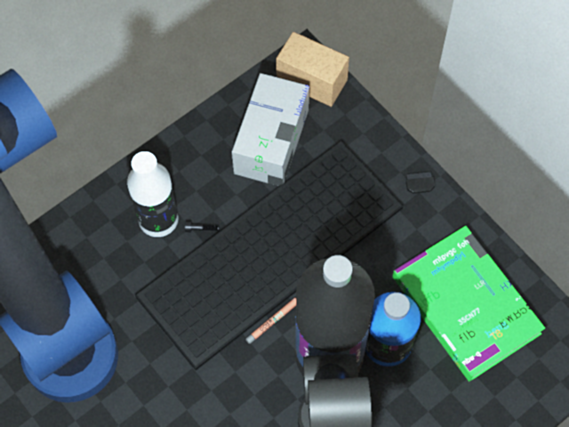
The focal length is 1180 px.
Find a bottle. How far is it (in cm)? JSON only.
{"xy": [332, 310], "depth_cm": 128.4}
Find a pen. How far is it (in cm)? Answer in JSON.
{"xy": [271, 321], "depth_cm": 154.5}
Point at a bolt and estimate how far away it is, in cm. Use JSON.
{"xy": [199, 227], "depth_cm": 159.6}
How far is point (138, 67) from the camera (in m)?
2.75
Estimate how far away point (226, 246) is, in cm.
157.9
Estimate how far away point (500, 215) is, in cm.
246.7
